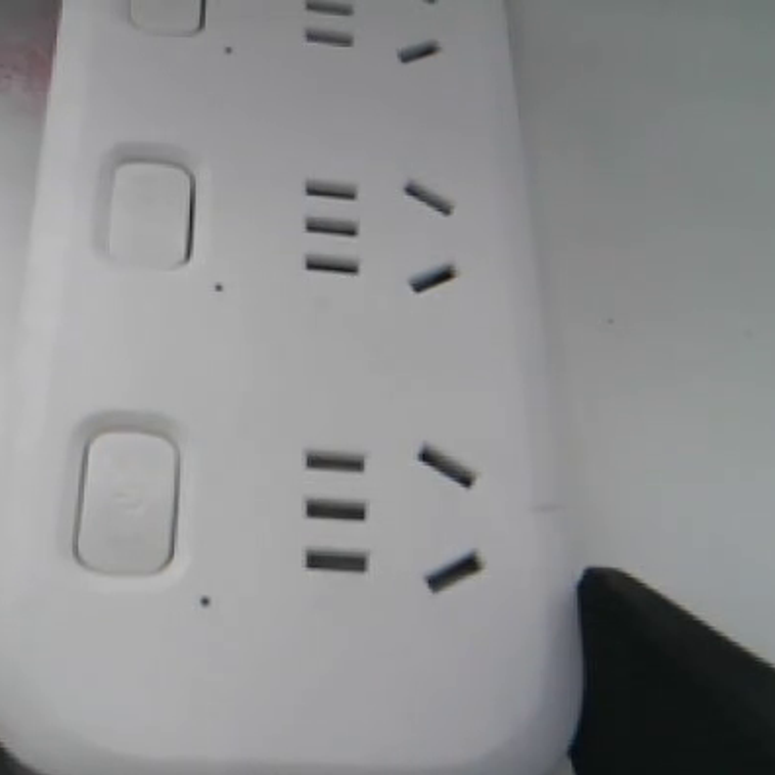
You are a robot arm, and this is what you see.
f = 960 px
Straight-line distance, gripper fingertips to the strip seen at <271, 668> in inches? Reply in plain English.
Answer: Distance is 0.8 inches.
